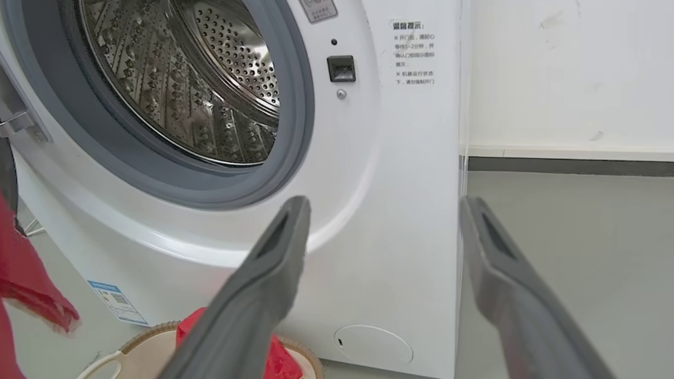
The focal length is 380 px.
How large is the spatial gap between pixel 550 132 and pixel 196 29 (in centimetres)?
81.1

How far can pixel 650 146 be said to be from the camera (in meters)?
0.780

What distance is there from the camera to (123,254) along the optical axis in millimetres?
578

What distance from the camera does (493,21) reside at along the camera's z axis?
29.97 inches

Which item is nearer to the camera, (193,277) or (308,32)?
(308,32)

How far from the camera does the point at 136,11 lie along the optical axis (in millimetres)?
667

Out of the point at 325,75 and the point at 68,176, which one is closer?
the point at 325,75

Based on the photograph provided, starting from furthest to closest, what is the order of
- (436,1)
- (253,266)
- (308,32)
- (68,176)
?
(68,176), (308,32), (436,1), (253,266)

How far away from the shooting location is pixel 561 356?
0.061 metres

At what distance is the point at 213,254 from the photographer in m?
0.526

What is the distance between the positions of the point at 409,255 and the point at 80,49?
47.0cm

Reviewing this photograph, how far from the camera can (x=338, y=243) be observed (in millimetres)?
422

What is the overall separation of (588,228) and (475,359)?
39.0 cm

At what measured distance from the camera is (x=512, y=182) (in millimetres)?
913

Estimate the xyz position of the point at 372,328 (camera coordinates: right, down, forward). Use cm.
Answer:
(4.8, 18.6, 50.5)

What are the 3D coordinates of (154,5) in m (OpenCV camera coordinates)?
(-0.326, -0.330, 0.703)

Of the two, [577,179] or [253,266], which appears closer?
[253,266]

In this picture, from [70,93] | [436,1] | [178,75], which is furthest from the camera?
[178,75]

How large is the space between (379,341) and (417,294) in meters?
0.128

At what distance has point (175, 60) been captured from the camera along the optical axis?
0.734 m

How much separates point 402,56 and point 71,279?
3.182 feet

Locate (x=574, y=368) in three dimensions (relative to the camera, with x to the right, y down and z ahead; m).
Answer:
(0.039, 0.030, 0.058)

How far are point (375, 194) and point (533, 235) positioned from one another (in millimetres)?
550
